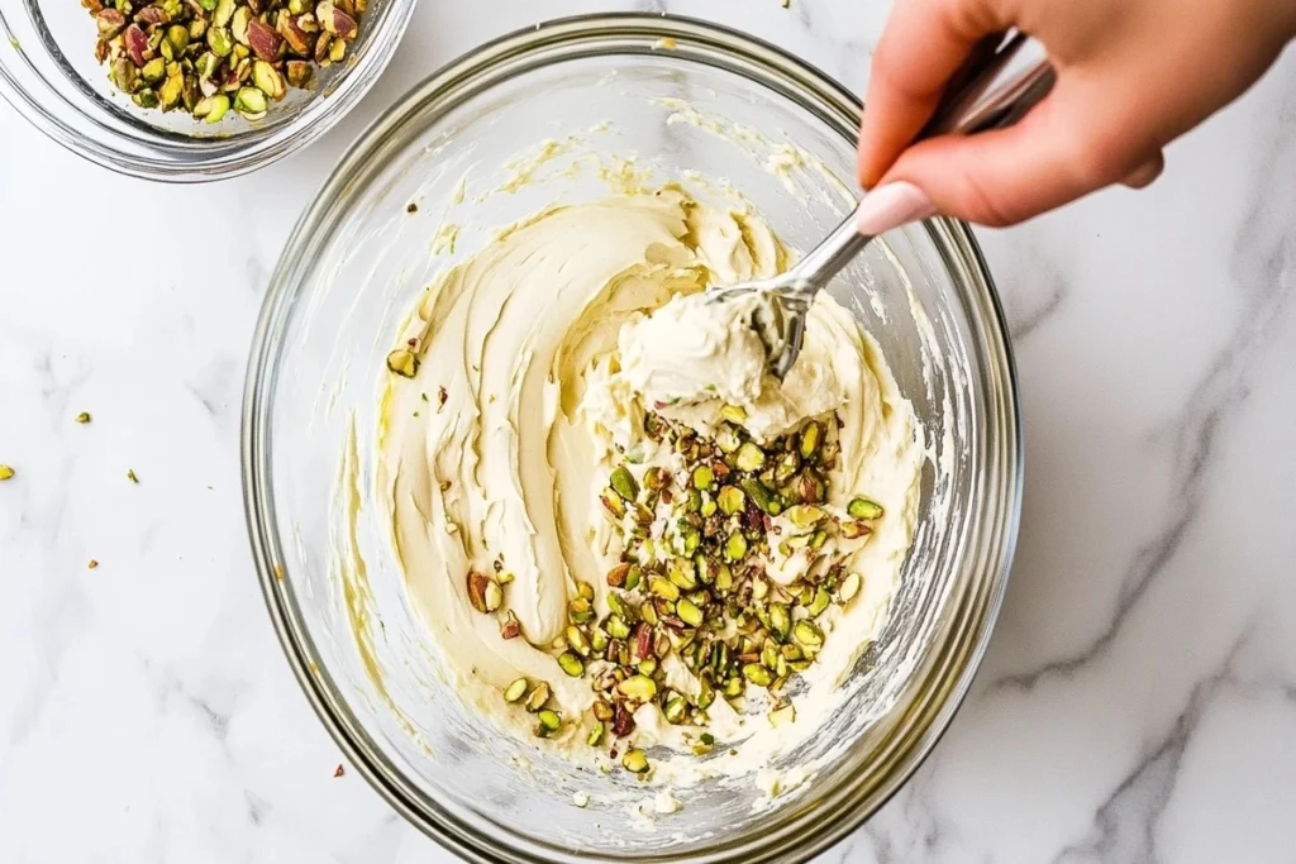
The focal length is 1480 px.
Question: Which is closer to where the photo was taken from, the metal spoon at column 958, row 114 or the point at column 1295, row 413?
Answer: the metal spoon at column 958, row 114

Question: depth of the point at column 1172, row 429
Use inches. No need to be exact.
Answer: 22 inches

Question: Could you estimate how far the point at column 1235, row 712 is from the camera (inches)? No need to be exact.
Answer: 22 inches

